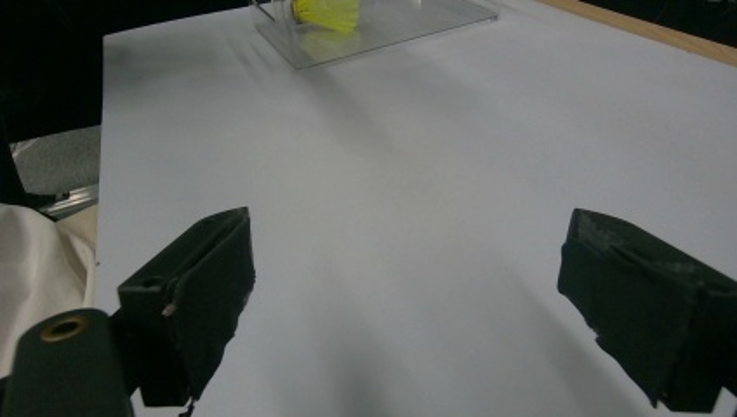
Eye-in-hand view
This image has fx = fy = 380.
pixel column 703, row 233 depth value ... 20 centimeters
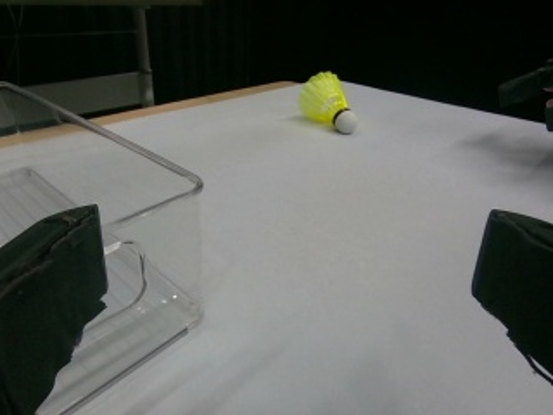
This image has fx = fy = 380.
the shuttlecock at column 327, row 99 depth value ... 47 centimeters
